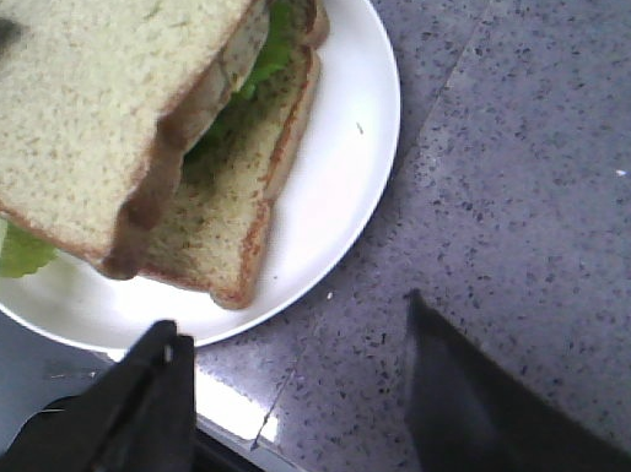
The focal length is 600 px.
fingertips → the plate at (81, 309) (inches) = 5.5
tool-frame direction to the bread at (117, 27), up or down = up
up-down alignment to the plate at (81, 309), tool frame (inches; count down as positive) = 2.0
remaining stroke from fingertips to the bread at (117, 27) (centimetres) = 9.8
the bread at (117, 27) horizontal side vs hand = left
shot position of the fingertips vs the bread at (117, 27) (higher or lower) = lower
